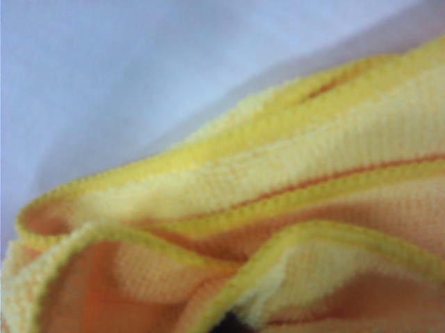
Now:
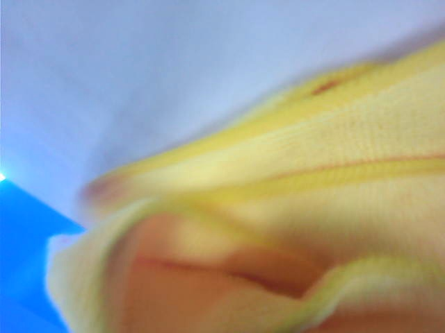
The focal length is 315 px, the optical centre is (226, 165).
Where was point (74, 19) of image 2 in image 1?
out of view
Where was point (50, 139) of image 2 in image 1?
out of view
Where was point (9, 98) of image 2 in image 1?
out of view
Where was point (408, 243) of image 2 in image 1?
out of view
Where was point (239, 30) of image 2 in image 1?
out of view
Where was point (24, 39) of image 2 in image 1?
out of view
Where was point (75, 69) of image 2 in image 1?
out of view
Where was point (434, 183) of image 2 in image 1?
out of view
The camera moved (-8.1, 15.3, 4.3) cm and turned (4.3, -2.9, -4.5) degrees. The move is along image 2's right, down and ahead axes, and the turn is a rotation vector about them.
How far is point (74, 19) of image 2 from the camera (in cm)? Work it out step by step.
Match in image 1: out of view, so can't triangulate
Depth by eye: about 9.8 cm
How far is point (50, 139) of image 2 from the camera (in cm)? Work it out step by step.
Match in image 1: out of view, so can't triangulate
Depth by eye: about 11.7 cm
